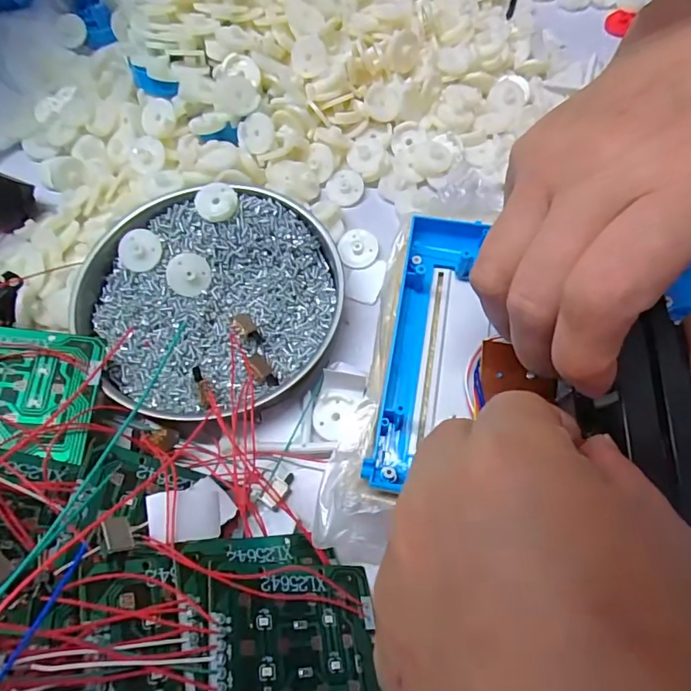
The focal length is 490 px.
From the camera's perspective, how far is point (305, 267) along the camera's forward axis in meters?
0.273

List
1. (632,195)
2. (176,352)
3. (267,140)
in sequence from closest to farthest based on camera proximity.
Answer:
(632,195)
(176,352)
(267,140)

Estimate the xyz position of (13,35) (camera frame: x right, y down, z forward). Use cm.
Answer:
(-24.3, -22.7, 35.9)

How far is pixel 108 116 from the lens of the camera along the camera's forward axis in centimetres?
31.6

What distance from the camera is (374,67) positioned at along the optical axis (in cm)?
31.1

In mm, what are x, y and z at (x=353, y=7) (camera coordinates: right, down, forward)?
(5, -220, 319)

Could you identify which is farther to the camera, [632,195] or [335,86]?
[335,86]

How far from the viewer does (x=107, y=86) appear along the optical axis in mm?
328

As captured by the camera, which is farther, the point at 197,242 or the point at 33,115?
the point at 33,115

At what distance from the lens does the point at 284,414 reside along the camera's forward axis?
243 millimetres

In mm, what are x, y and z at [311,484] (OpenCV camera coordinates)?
(-16, 66, 233)

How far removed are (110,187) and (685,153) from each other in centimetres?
28.9

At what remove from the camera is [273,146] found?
0.974 ft

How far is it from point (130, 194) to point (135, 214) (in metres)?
0.023

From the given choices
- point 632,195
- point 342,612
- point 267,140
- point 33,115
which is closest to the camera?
point 632,195

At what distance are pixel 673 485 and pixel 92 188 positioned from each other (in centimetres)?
32.4

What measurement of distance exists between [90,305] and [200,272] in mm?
61

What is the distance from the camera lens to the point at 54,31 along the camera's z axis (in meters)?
0.357

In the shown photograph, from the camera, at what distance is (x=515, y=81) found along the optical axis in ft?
1.049

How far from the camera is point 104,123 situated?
0.317 metres

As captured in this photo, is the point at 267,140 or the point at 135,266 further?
the point at 267,140

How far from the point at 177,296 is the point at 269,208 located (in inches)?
2.76

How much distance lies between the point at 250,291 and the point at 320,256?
43 mm
